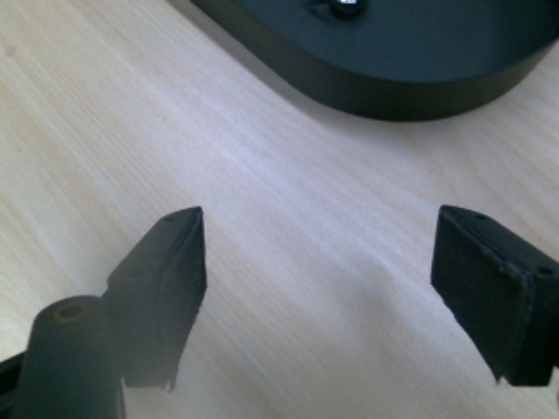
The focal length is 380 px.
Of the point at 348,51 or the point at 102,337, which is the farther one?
the point at 348,51

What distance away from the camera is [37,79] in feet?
0.605

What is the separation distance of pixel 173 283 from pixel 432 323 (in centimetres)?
10.3

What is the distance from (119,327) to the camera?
0.069 metres

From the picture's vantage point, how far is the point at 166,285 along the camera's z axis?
0.240 feet

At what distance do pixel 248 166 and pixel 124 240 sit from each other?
0.059 metres

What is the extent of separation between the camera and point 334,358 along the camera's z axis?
138mm

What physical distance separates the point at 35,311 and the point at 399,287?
0.143 m

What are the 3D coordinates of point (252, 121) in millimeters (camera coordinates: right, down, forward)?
(-12, -39, 167)

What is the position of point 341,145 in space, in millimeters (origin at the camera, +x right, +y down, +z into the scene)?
(26, -27, 160)

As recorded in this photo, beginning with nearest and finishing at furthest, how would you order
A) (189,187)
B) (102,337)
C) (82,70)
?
(102,337), (189,187), (82,70)

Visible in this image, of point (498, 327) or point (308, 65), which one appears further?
point (308, 65)

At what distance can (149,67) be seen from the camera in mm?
180

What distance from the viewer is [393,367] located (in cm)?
13.6

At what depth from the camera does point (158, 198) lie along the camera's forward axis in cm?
16.1

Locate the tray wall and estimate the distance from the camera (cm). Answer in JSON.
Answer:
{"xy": [404, 86], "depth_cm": 13.7}

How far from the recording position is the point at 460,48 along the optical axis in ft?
0.549

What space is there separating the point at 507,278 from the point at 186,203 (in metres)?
0.122
